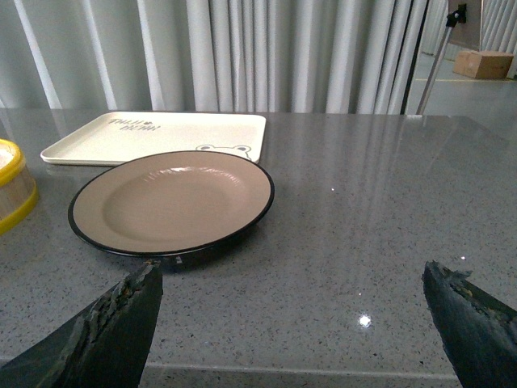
[request] To tow the yellow-rimmed steamer basket at (x=18, y=191) toward the nearer side edge of the picture, do you pull it left?
[reply] Yes
[request] For the shortest reach from an image edge to the yellow-rimmed steamer basket at (x=18, y=191), should the arm enter from the right or left edge?
[reply] Left
